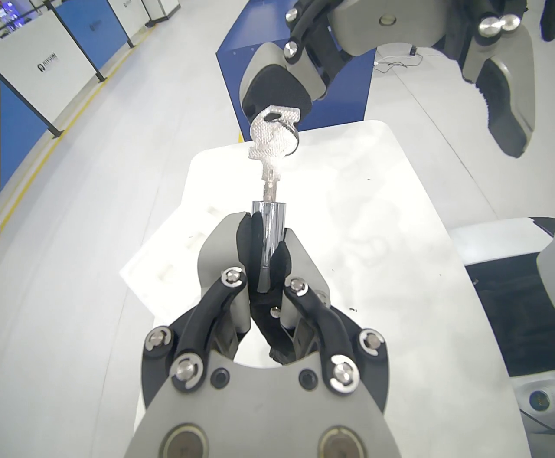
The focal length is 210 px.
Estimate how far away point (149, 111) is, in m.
2.21
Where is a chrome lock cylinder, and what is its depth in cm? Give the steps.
Pixel: (269, 226)
Edges: (265, 292), (269, 202)
Size in the image = √((269 − 265)² + (292 − 202)²) = 90 px
Physical size ≈ 4.7 cm
Distance from the camera = focal length × physical size / size in the image = 210 × 4.7 / 90 = 11.0 cm
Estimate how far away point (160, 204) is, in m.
1.47
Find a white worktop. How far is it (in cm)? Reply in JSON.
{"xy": [390, 260], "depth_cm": 38.6}
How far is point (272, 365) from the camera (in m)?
0.34
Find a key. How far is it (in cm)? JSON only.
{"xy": [273, 134], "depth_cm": 11.6}
